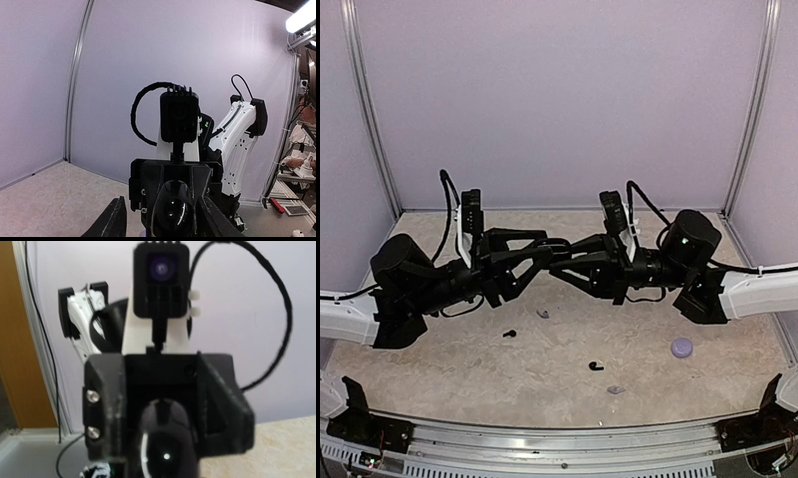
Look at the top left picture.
**Question:** Please tell me the depth of the glossy black charging case located at column 172, row 212 as seen from the camera.
**Answer:** 83 millimeters

**Question:** How far is the spot at column 292, row 215 from where the picture was taken?
**Answer:** 531 millimeters

**Question:** Between the spot at column 38, row 129 and the spot at column 193, row 176, which is at greater depth?
**Answer:** the spot at column 38, row 129

**Question:** What's the camera's distance to the spot at column 49, row 136?
**Answer:** 721 millimeters

**Question:** Looking at this photo, what's the depth of the spot at column 21, row 20?
**Answer:** 417 millimeters

**Question:** Depth of the spot at column 222, row 224 from the viewer?
**Answer:** 61 millimeters

**Question:** Can you tell how far the spot at column 282, row 204 is from the camera?
**Answer:** 629 millimeters

